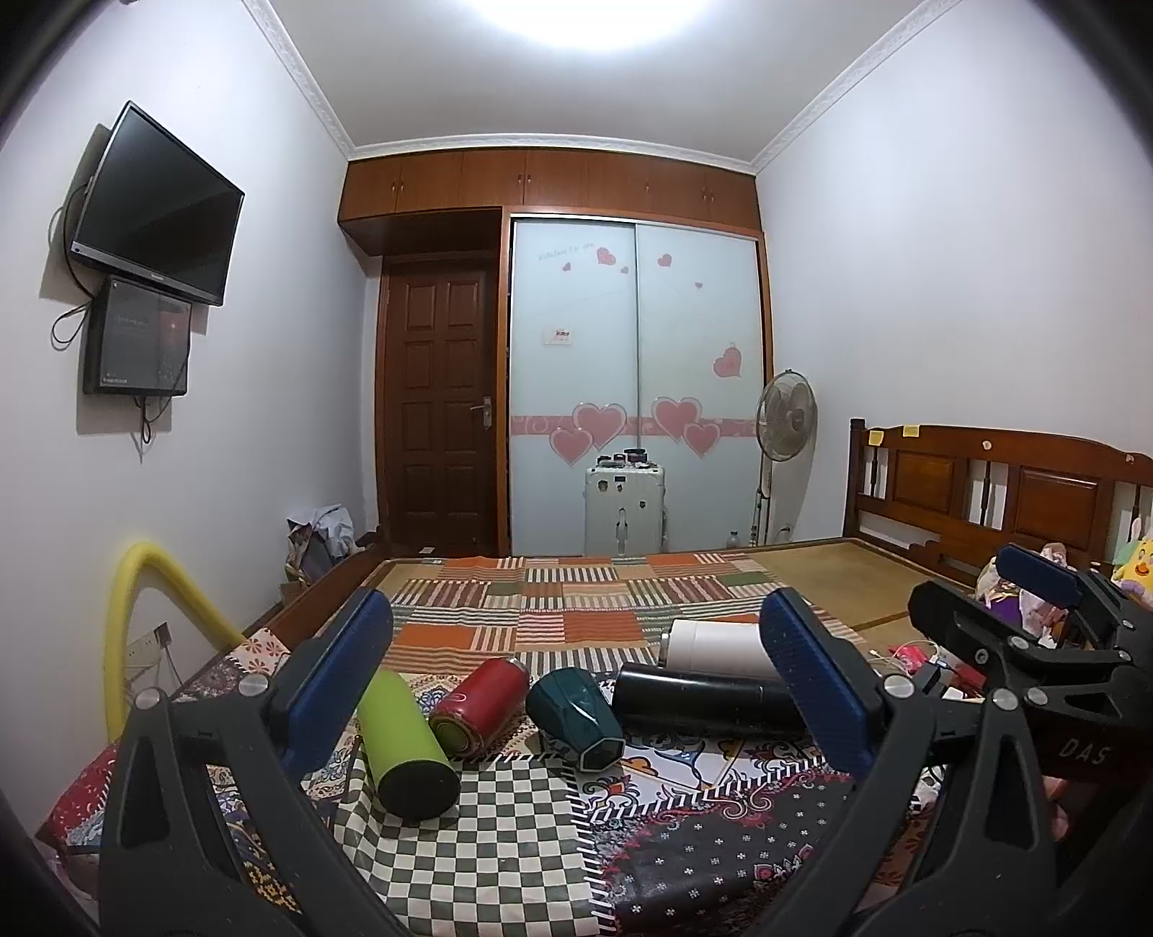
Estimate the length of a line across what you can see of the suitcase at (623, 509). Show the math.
Physical size ≈ 35.9 cm
Opposite edges: (585, 509), (663, 509)
Size in pixels = 663 - 585 = 78 px
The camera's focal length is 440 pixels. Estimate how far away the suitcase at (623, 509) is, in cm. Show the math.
Distance = focal length * physical size / size in pixels = 440 * 35.9 / 78 = 202.5 cm
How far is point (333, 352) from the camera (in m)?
2.252
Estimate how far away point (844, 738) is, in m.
0.066
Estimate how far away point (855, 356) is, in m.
1.650
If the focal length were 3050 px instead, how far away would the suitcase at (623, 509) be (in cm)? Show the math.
Distance = focal length * physical size / size in pixels = 3050 * 35.9 / 78 = 1403.8 cm
